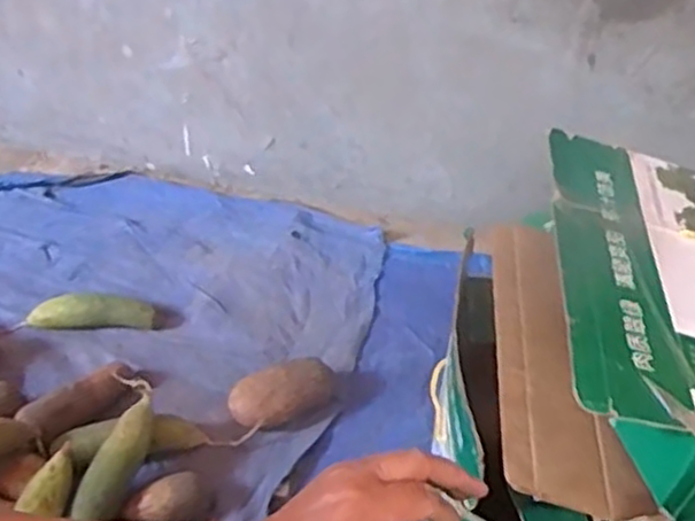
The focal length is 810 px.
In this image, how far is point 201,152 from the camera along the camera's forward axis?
1481mm

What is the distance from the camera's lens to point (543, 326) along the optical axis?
76.0cm

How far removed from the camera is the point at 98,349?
118.4 cm

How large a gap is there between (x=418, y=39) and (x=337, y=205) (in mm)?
345

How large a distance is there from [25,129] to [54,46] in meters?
0.18

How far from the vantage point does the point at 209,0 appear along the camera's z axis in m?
1.32

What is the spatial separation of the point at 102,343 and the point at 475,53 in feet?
2.40

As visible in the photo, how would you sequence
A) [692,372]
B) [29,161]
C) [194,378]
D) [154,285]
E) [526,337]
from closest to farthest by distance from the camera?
[692,372] < [526,337] < [194,378] < [154,285] < [29,161]

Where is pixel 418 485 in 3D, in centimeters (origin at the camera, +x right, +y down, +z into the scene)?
(4.0, 12.6, 45.0)

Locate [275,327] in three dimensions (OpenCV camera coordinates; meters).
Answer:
(-0.113, 0.105, 1.262)

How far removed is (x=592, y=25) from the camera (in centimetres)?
123.5

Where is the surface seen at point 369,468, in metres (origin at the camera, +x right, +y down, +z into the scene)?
(0.012, 0.117, 0.455)

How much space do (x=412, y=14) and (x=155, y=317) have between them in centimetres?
62.0

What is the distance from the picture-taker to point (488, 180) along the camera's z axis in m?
1.42

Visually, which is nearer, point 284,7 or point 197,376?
point 197,376

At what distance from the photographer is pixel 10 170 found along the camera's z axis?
1493 millimetres

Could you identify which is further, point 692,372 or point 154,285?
point 154,285

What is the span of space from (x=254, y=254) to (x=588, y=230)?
76.4 centimetres

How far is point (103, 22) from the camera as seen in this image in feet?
4.52

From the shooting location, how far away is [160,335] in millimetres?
1215

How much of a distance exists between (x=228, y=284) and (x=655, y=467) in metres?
0.85

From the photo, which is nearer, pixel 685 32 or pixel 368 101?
pixel 685 32

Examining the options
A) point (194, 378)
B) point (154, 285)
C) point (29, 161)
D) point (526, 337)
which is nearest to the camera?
point (526, 337)
